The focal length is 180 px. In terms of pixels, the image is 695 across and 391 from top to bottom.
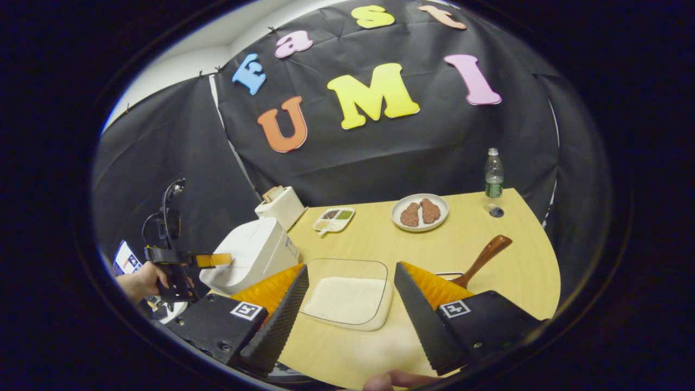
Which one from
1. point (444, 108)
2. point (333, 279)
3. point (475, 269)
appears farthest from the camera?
point (444, 108)

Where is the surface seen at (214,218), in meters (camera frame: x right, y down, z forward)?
(-0.896, 0.140, 0.885)

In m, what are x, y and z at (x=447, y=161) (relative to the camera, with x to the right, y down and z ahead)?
(0.412, -0.181, 0.638)

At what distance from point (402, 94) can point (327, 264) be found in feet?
2.502

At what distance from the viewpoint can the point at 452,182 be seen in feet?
2.196

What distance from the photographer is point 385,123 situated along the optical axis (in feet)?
2.170

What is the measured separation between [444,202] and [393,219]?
7.79 inches

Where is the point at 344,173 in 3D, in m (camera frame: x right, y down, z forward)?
(-0.025, -0.141, 0.831)

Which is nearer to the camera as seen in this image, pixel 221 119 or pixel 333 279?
pixel 333 279

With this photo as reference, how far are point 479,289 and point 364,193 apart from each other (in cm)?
68.8

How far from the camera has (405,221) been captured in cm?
55.6

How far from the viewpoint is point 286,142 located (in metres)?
0.837

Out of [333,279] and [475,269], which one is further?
[333,279]

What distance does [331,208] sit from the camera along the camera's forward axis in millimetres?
813

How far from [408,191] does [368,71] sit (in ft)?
2.146

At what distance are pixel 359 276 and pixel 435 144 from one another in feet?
2.035

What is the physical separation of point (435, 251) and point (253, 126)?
1.110 metres

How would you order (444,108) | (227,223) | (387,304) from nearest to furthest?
1. (387,304)
2. (444,108)
3. (227,223)

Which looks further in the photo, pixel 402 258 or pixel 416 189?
pixel 416 189

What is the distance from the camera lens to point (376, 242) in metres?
0.524

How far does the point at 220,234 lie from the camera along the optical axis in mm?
934

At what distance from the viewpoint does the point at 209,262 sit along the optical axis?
253 mm

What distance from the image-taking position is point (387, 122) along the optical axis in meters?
0.658
